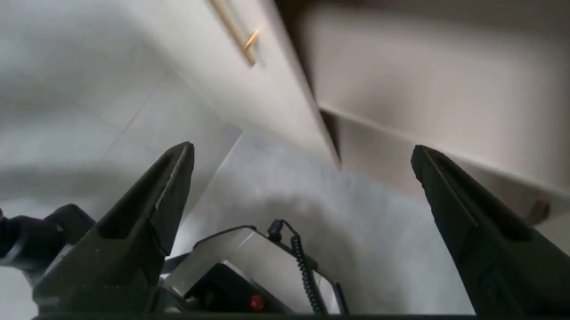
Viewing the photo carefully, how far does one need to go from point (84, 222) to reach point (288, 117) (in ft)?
1.459

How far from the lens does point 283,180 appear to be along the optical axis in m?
0.958

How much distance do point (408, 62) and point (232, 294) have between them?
0.565 meters

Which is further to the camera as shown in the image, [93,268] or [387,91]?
[387,91]

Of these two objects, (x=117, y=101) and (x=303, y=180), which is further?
(x=303, y=180)

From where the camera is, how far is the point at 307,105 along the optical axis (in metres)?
0.511

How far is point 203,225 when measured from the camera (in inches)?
39.47

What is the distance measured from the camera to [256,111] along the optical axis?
702 mm

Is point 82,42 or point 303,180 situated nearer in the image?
point 82,42

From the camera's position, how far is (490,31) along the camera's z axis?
45.7 centimetres

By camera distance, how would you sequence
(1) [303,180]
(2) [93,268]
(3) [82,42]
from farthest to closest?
(1) [303,180] > (3) [82,42] > (2) [93,268]

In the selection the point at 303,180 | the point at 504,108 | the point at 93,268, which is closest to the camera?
the point at 93,268

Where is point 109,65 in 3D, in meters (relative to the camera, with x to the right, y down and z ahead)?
(-0.380, -0.207, 0.635)

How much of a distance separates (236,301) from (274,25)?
538 mm

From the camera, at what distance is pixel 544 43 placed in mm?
423

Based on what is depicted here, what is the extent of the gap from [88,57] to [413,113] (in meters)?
0.635

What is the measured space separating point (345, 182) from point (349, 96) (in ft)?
1.437

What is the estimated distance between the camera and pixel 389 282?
74.5 cm

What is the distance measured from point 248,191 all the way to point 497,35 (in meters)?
0.766

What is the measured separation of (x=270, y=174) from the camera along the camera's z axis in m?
0.983

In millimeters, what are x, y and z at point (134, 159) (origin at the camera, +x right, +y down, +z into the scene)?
(-399, 0, 782)

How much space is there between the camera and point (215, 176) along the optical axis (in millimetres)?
1059

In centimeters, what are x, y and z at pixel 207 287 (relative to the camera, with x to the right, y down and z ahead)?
(-16.5, 28.0, 63.4)
